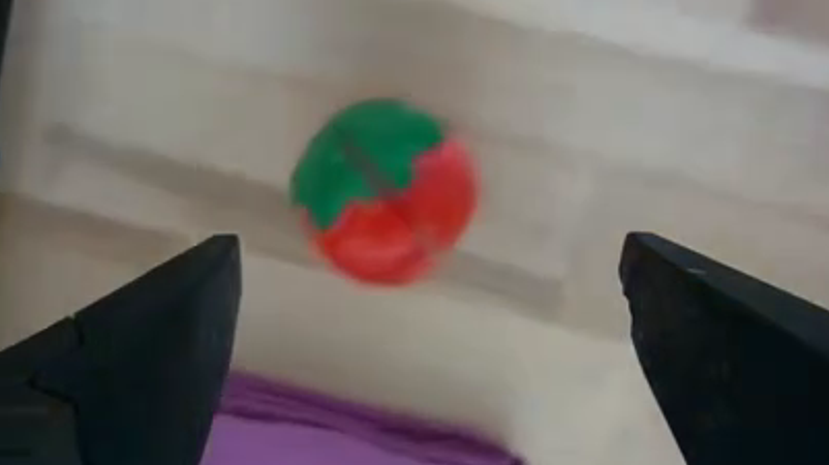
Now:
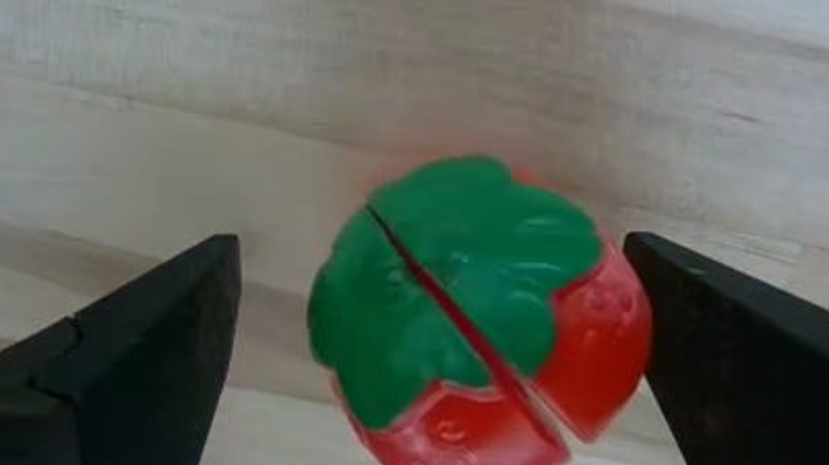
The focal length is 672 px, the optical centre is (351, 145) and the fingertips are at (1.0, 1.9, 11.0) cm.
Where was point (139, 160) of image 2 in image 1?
[191, 99]
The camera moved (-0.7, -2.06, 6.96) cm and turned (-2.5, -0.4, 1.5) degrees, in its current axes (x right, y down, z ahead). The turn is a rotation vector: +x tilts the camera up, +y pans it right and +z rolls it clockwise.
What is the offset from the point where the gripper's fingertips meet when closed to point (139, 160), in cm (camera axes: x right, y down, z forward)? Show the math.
Match in image 1: (191, 99)
Lens distortion: small
With the camera's turn undone = (191, 99) rotated by (2.5, 0.4, -1.5) degrees = (194, 74)
Parallax in y = 74 - 160 = -86 px
Pixels from centre = 74 - 145 = -71 px
Depth = (focal length × move down - pixels from centre × move ahead) / parallax = (672 × (-2.06) - (-71) × 6.96) / (-86) = (-1384.32 - (-494.16)) / (-86) = -890.16 / (-86) = 10.4 cm
Right of the camera = (x - centre x) × depth / focal length = (139 - 351) × 10.4 / 672 = -3.3 cm
Down from the camera = (y - centre y) × depth / focal length = (160 - 145) × 10.4 / 672 = 0.2 cm
From the fingertips = (right, down, depth) - fingertips = (-3.3, 0.2, 10.4) - (1.0, 1.9, 11.0) = (-4.3, -1.7, -0.6) cm
Between the fingers? no
